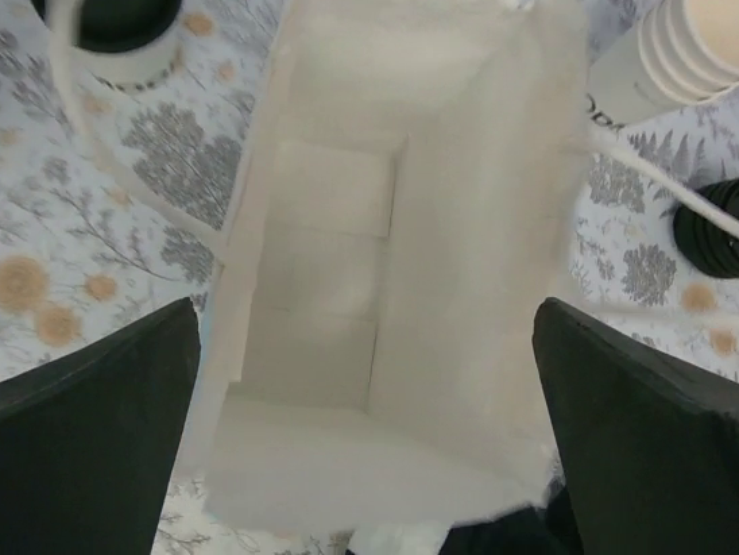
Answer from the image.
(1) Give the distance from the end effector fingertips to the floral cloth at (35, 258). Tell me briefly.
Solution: The floral cloth at (35, 258) sits 35.7 centimeters from the gripper's fingertips.
